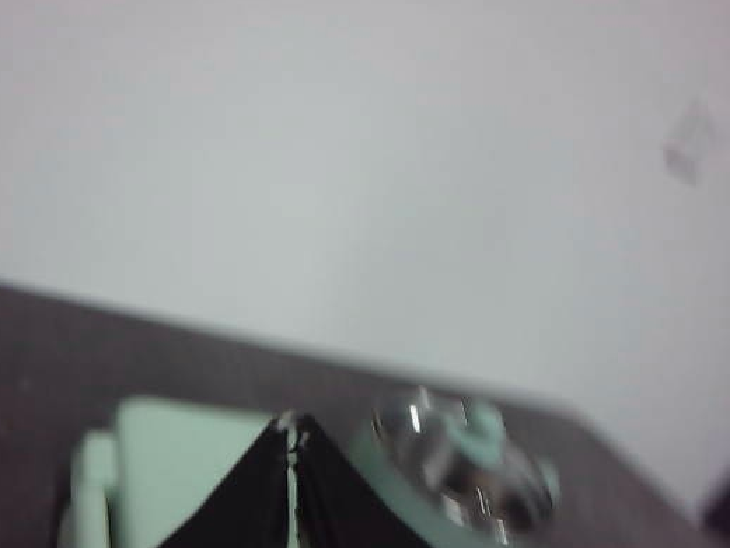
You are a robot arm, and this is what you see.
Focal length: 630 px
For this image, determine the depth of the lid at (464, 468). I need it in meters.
Around 0.499 meters
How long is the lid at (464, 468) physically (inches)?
Around 5.6 inches
